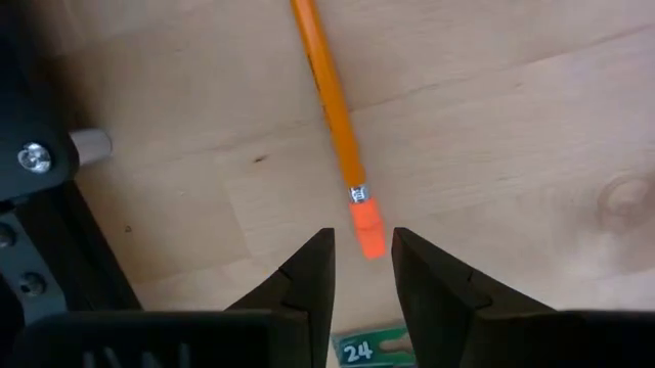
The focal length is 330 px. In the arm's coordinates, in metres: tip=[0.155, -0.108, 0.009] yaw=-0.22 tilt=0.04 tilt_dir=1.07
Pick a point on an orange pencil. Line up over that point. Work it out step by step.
Orange pencil: pixel (366, 220)
Going straight down, the gripper lands at: (356, 223)
Error right in the picture ≈ 0.004 m
Error up in the picture ≈ 0.001 m
Picture right, in the arm's axes = (cos(yaw), sin(yaw)) = (cos(-0.22), sin(-0.22)) = (0.976, -0.218)
Picture up, in the arm's axes = (-sin(yaw), cos(yaw)) = (0.218, 0.976)
Move = error right × picture right + error up × picture up = 0.004 × (0.976, -0.218) + 0.001 × (0.218, 0.976) = (0.004, 0.000) m
Target = tip + move = (0.155, -0.108) + (0.004, 0.000) = (0.159, -0.108) m
Length of the move = √(0.004² + 0.000²) = 0.004 m
Lined up before moving (within 0.02 m)? 0.004 < 0.02, so yes
